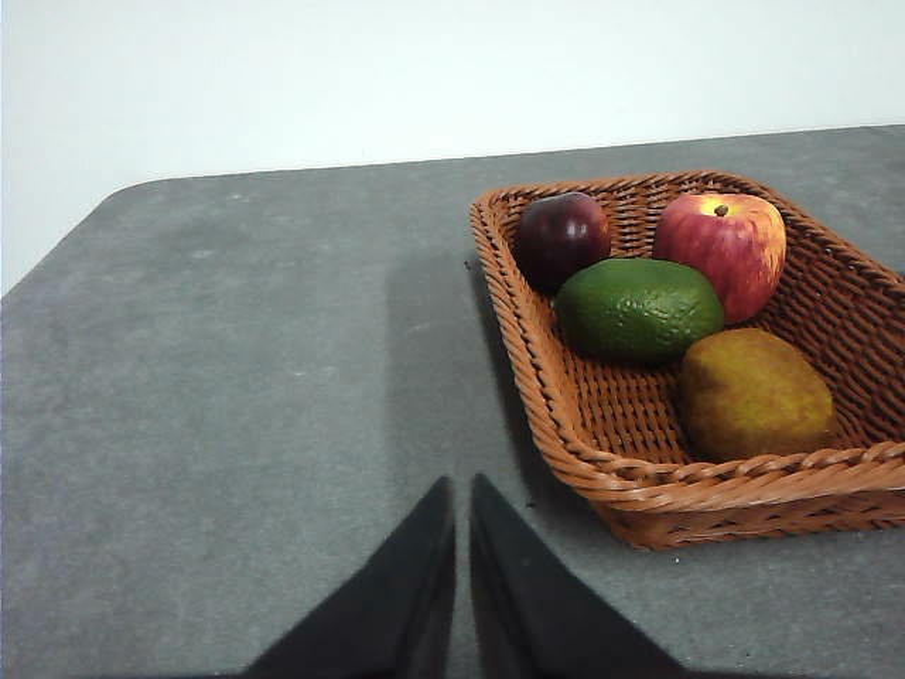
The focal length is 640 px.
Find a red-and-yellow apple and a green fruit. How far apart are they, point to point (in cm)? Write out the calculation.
Red-and-yellow apple: pixel (724, 234), depth ≈ 34.0 cm
Green fruit: pixel (624, 310), depth ≈ 31.8 cm
Gap in the image plane ≈ 7.1 cm
Depth gap = 34.0 − 31.8 = 2.2 cm
Straight-line distance = √(gap in the image plane² + depth gap²) = √(7.1² + 2.2²) = 7.4 cm
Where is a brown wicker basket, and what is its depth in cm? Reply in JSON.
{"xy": [604, 425], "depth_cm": 30.5}
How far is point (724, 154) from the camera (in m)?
0.688
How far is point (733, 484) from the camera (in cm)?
20.4
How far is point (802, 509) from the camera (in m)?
0.228
